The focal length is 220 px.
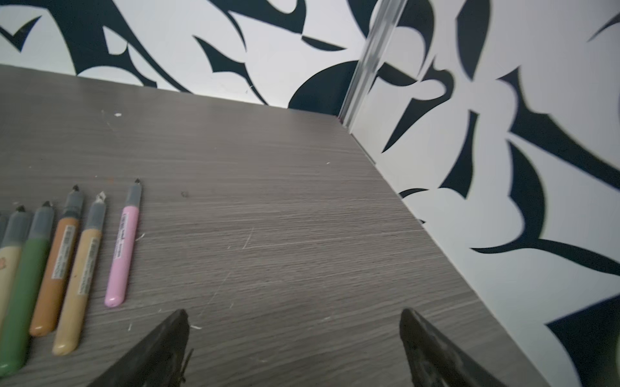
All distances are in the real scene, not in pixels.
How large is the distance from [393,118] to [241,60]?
1.051ft

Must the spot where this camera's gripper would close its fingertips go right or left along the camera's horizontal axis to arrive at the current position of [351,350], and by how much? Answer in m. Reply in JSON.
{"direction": "right", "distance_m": 0.043}

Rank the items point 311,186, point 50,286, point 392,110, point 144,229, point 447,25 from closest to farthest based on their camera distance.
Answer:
point 50,286 → point 144,229 → point 311,186 → point 447,25 → point 392,110

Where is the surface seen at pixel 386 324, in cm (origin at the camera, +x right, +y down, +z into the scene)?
(7.8, 10.5, 18.8)

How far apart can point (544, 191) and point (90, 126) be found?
1.753ft

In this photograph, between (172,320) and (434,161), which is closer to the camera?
(172,320)

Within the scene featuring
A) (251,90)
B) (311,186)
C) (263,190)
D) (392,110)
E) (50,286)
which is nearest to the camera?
(50,286)

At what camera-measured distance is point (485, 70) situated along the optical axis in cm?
28.7

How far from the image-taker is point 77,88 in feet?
1.062

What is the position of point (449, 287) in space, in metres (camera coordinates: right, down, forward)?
(0.165, 0.094, 0.235)

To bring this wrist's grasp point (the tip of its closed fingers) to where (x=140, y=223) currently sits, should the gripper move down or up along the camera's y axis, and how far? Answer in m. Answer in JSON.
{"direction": "up", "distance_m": 0.027}

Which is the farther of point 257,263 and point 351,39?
point 351,39

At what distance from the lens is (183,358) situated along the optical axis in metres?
0.076

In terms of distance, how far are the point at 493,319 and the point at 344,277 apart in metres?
0.158

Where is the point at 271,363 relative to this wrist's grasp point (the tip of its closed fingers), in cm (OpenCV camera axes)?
(-1.6, 5.7, 5.4)

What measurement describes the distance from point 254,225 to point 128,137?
20.1 cm

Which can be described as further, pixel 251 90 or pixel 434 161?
pixel 251 90

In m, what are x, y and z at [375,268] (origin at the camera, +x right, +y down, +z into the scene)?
(0.083, 0.072, 0.229)

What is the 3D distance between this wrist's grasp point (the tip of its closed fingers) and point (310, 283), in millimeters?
106

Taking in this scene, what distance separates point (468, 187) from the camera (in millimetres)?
304

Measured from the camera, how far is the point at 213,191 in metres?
0.247

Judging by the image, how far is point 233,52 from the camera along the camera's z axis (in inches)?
16.48

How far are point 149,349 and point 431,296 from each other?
0.246m

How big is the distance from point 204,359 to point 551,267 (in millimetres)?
343

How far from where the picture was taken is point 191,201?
0.751 ft

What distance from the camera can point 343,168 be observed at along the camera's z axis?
35.5cm

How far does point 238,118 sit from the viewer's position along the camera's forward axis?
0.385 meters
